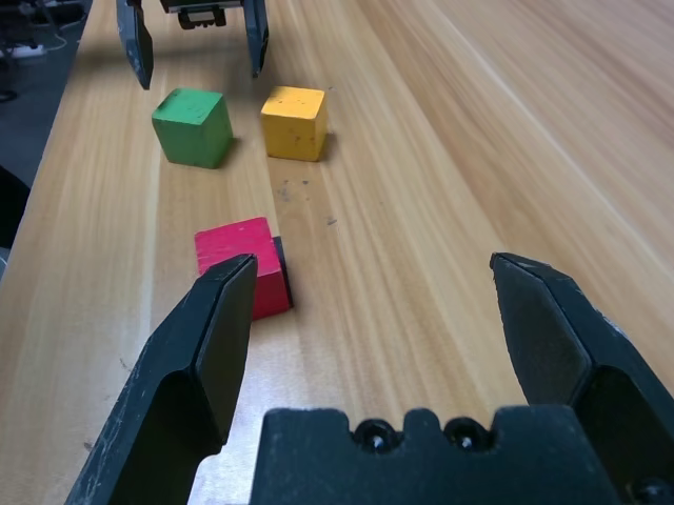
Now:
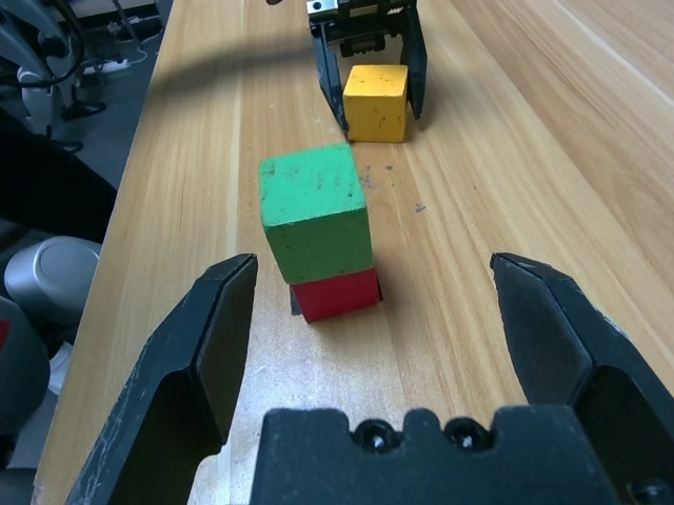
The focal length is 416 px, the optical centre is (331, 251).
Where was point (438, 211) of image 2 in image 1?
[347, 225]
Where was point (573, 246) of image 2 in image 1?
[461, 258]
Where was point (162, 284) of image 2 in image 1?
[76, 293]
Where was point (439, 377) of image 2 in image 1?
[340, 375]
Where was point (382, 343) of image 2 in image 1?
[291, 346]
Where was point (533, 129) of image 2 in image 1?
[434, 152]
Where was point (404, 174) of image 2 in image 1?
[319, 188]
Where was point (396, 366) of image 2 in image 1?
[302, 367]
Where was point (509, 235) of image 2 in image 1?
[408, 247]
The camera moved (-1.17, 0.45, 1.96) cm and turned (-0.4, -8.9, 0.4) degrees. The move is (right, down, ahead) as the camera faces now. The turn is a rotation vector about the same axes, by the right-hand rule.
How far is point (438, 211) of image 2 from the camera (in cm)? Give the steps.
Same point in image 1: (347, 225)
Lens distortion: small
Without the rotation = (347, 225) rotated by (0.4, 8.9, -0.4) degrees = (412, 221)
Shift in x = 412 − 438 = -26 px
Pixels from centre = 412 − 331 = 81 px
Depth = (focal length × move right − pixels from centre × move ahead) / shift = (416 × (-1.17) − 81 × 1.96) / (-26) = (-486.72 − 158.76) / (-26) = -645.48 / (-26) = 24.8 cm
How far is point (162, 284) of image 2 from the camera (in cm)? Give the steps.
Same point in image 1: (76, 293)
Lens distortion: small
Without the rotation = (76, 293) rotated by (0.4, 8.9, -0.4) degrees = (158, 288)
Shift in x = 158 − 162 = -4 px, too small to triangulate
Depth by eye ≈ 24.4 cm
